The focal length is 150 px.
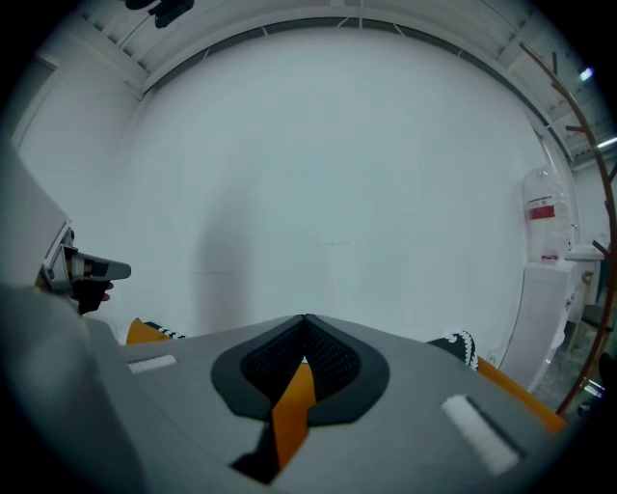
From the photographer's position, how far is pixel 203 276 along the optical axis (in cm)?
45.8

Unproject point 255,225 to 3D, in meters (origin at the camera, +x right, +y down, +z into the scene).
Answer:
(-0.161, -0.061, 0.436)

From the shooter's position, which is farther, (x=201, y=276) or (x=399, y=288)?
(x=201, y=276)

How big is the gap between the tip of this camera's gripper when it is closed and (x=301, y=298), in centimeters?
32.8

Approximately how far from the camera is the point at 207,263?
456 millimetres

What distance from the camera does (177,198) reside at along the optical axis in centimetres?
48.2

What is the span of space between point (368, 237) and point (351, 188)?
0.153 m

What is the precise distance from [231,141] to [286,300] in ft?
2.013

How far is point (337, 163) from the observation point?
410 millimetres

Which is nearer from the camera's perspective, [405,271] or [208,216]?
[405,271]

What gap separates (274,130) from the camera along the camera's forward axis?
435 millimetres

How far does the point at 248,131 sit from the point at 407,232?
2.151 feet

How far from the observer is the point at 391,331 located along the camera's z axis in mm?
383

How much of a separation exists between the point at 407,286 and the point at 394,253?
0.111 metres

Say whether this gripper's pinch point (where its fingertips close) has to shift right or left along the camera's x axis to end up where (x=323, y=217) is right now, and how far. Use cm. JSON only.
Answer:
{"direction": "right", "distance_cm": 5.2}

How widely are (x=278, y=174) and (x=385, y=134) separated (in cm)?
39.0

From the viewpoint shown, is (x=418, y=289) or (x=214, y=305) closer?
(x=418, y=289)

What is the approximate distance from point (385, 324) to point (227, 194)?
671mm

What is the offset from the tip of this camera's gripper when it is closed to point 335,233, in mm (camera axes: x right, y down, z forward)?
(87, -84, 302)

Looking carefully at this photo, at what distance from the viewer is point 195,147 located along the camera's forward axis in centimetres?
47.8

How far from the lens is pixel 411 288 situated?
0.380m

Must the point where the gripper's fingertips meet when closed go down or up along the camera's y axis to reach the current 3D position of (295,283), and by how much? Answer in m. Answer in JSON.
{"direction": "down", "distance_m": 0.060}

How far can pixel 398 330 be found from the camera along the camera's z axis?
0.381 m

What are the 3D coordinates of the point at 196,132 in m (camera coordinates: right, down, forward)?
(-0.526, -0.530, 0.482)

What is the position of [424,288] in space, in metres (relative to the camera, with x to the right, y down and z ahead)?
(0.367, 0.135, 0.375)
